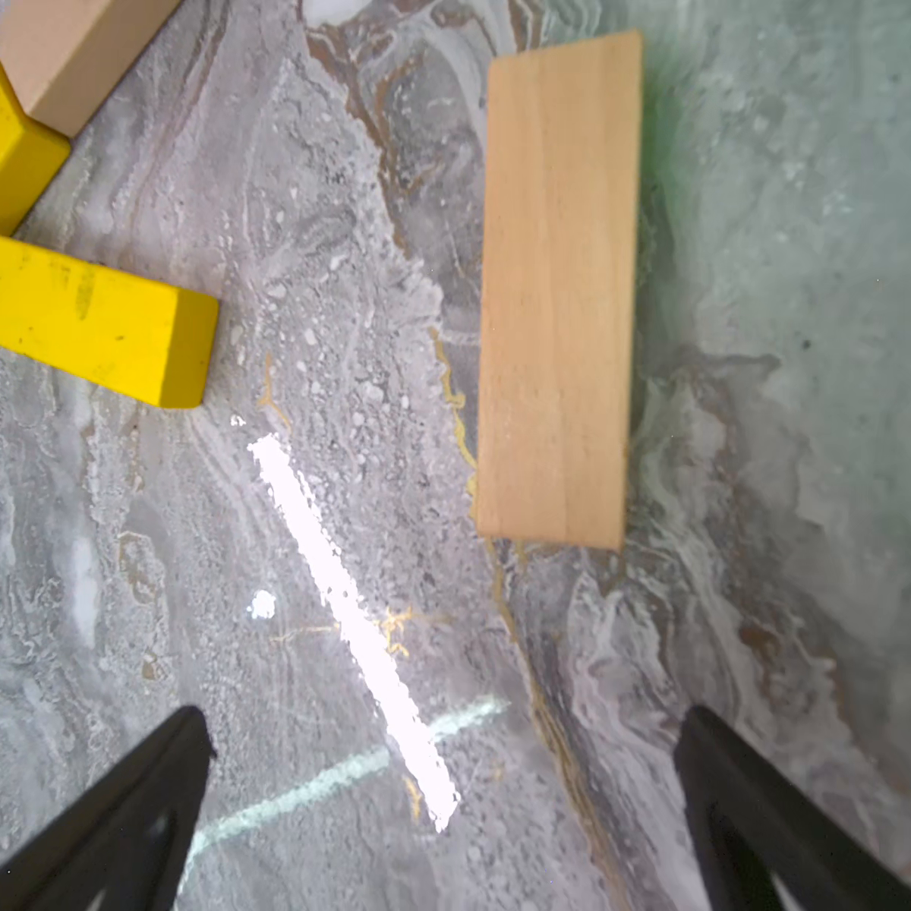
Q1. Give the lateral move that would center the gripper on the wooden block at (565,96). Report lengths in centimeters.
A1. 2.4 centimeters to the right.

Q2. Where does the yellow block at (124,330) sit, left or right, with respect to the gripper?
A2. Left for the yellow block at (124,330).

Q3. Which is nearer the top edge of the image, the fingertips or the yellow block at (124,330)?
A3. The yellow block at (124,330) is closer to the top edge than the fingertips.

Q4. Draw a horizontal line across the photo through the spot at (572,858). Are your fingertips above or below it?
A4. In the photo, the fingertips are above the spot at (572,858).

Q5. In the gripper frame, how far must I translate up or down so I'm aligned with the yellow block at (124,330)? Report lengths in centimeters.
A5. Shift 5.3 centimeters up.

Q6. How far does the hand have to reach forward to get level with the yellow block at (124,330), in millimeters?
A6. Something like 71 millimeters.

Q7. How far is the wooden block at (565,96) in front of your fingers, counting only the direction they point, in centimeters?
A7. The wooden block at (565,96) is 5.2 centimeters ahead.

